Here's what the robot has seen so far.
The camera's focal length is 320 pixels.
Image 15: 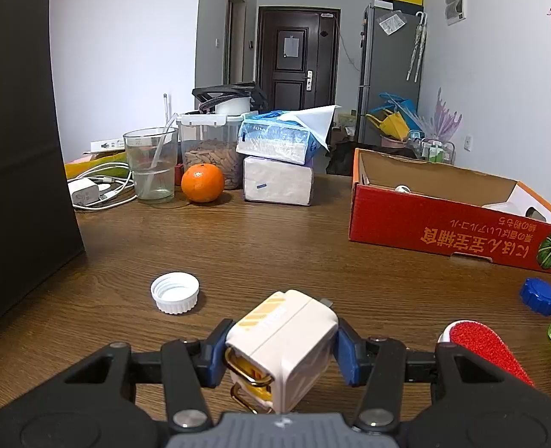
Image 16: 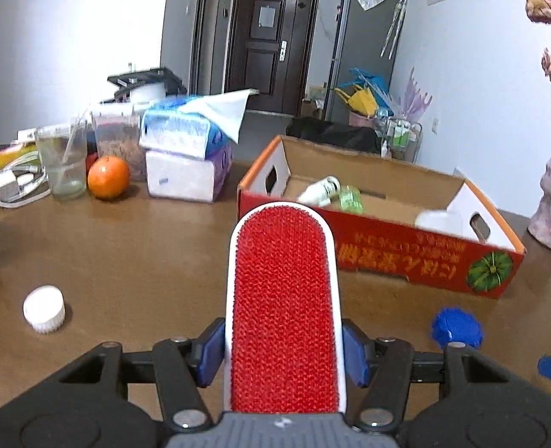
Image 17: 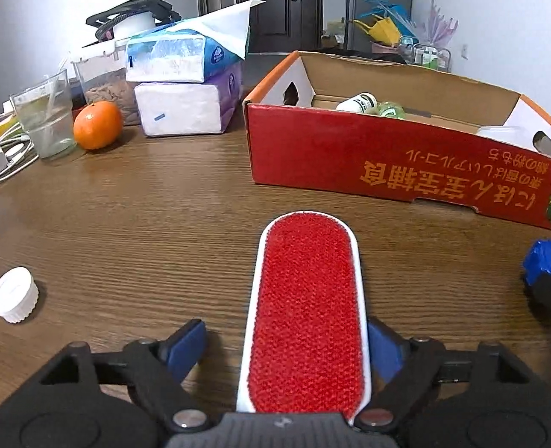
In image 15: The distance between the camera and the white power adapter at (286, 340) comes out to 4.5 inches.
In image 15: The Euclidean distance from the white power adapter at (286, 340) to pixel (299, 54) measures 188.0 inches.
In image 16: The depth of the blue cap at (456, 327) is 9.7 inches.
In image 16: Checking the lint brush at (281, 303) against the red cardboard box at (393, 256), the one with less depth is the lint brush.
